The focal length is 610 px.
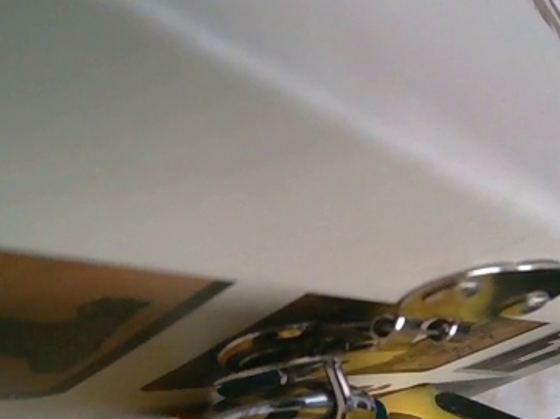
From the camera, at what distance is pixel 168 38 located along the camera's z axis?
0.106 feet

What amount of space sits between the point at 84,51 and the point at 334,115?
1.5 cm

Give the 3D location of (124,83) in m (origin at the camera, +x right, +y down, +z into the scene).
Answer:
(-0.009, -0.007, 0.034)

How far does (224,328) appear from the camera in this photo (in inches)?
2.54

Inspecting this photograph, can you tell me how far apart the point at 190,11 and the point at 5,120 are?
0.012 meters

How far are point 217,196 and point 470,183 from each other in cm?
2.0

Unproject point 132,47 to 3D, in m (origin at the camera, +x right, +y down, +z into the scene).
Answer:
(-0.008, -0.008, 0.033)

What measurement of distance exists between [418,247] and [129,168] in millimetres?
28

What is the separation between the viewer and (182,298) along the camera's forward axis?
0.186 feet

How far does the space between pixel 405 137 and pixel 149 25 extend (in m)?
0.020

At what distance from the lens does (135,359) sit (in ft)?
0.225

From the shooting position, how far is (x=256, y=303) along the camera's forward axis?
6.1cm

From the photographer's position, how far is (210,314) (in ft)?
0.200

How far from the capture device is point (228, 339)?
67mm

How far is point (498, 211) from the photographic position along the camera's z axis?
2.09 inches

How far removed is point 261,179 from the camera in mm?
43

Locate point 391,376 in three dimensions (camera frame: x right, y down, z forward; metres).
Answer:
(0.020, 0.029, 0.106)
